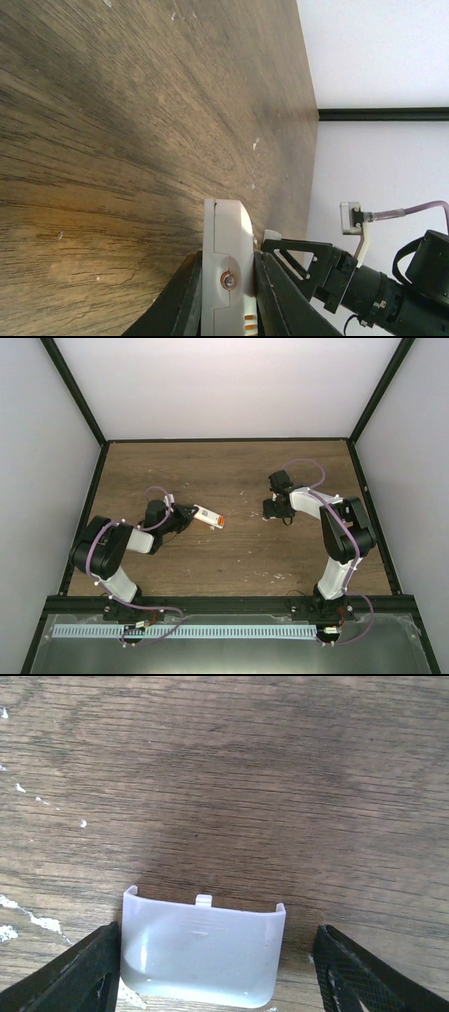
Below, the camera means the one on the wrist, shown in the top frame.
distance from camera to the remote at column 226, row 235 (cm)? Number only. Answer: 8.3
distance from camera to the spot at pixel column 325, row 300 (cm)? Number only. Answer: 30.6
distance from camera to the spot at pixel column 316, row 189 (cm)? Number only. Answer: 78.8
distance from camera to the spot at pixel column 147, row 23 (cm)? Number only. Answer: 13.4
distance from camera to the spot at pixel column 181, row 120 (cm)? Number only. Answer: 16.7
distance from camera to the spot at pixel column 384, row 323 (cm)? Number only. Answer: 29.5
